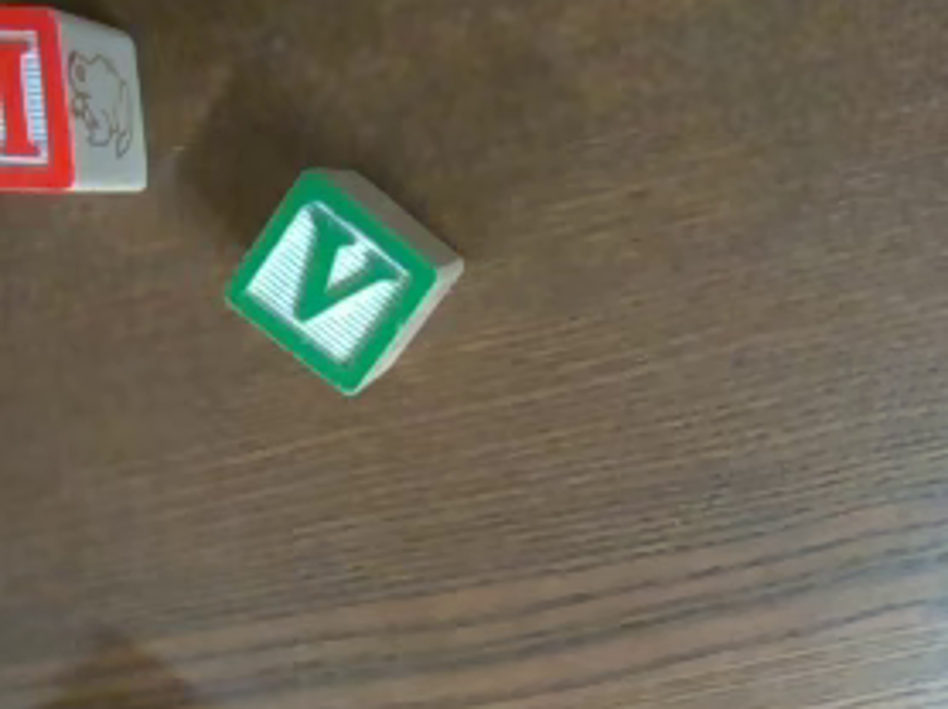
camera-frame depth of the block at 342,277 8.0 in.
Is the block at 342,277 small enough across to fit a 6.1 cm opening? yes
